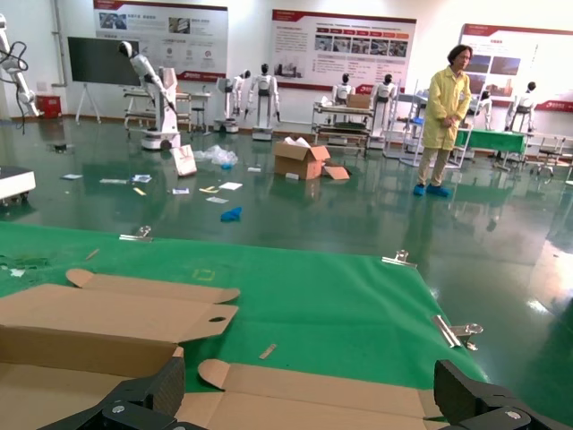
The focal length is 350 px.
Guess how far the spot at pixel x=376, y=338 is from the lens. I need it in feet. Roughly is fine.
2
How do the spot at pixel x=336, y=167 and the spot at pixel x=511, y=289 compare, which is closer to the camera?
spot at pixel x=511, y=289
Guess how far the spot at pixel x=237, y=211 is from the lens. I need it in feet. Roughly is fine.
10
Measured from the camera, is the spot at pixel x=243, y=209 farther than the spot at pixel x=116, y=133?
no
